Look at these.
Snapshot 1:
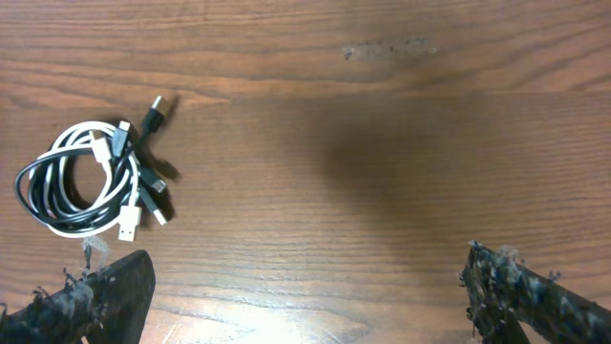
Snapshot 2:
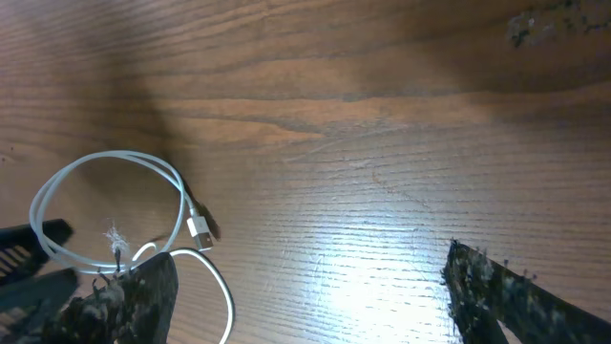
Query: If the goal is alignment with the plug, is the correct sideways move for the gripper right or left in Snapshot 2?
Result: left
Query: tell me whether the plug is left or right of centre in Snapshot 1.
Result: left
